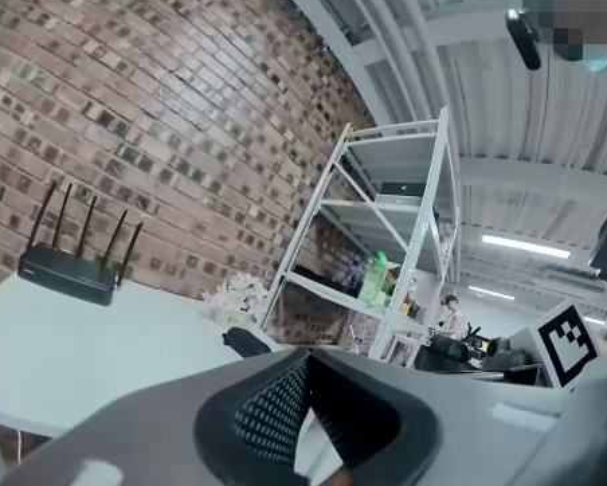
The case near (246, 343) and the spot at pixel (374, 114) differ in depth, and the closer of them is the case near (246, 343).
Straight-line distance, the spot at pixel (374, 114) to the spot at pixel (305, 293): 4.8 ft.
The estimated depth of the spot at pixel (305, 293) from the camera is 4.0 ft.
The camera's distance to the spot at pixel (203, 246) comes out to 2.5 ft.
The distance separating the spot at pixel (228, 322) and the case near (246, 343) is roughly 0.5 ft.
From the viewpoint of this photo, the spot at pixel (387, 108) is 5.3 ft away.
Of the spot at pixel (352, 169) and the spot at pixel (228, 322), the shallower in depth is the spot at pixel (228, 322).
